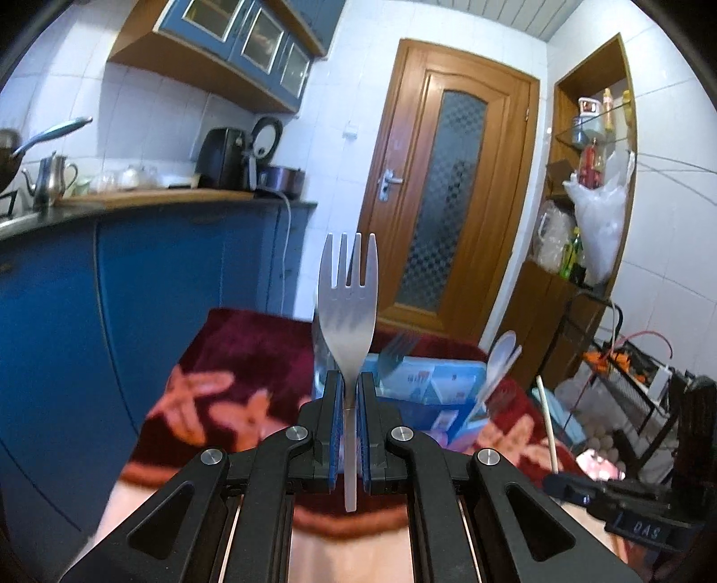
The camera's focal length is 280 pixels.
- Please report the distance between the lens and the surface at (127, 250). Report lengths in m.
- 0.442 m
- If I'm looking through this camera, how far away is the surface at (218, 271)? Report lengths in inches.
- 32.8 in
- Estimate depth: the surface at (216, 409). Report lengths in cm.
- 28.2 cm
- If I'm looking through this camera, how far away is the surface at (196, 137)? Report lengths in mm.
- 991 mm
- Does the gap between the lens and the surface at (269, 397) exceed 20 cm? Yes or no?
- Yes
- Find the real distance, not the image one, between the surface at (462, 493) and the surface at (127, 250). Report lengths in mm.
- 667 mm
